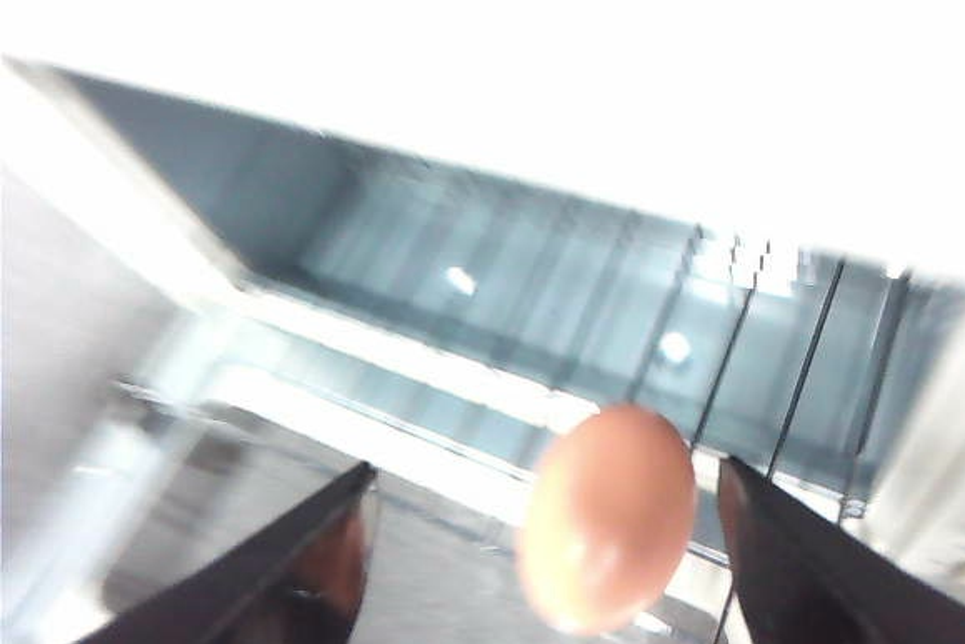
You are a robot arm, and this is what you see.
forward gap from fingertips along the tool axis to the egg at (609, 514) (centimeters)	5
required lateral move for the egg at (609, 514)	right
